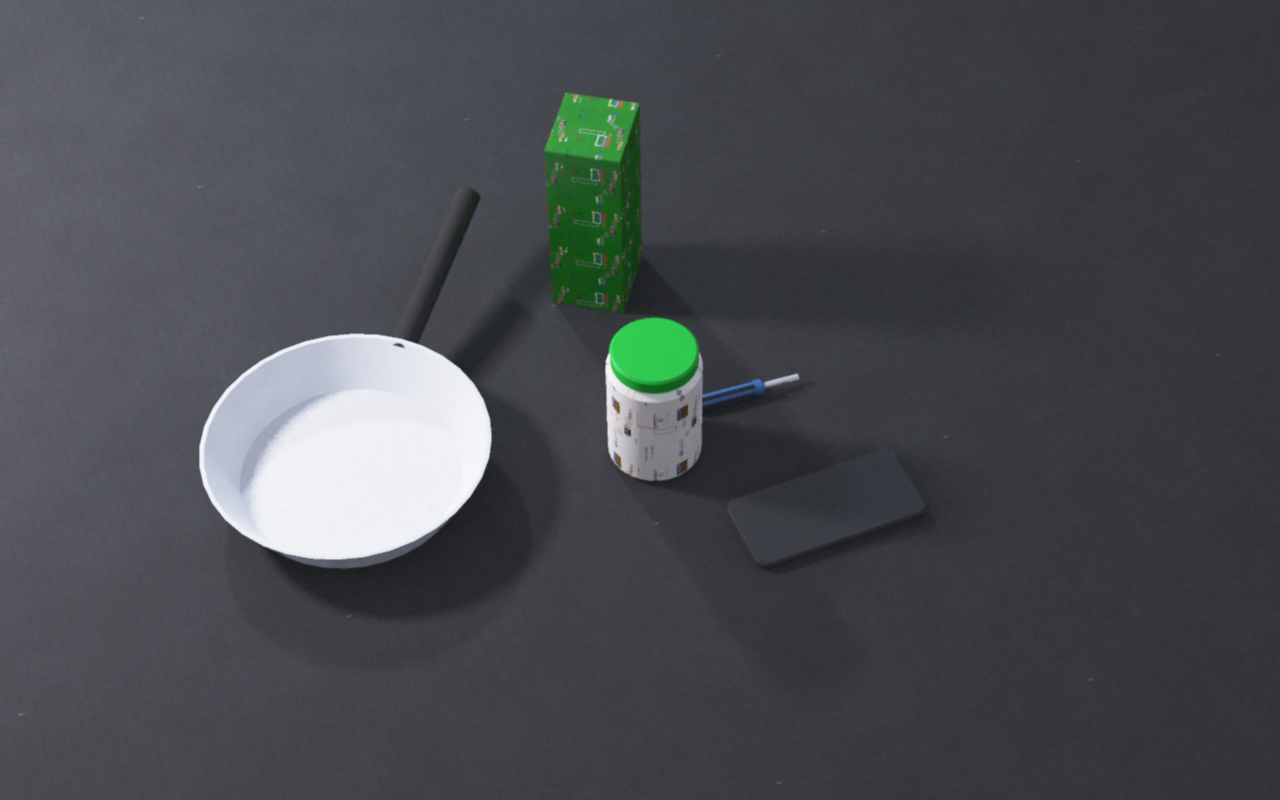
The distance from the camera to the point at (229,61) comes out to 2.2 m.
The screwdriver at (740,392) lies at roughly 1.9 m from the camera.
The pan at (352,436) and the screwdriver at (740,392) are 0.3 m apart.
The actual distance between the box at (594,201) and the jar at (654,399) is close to 0.2 m.
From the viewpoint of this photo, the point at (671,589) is 1.8 m away.
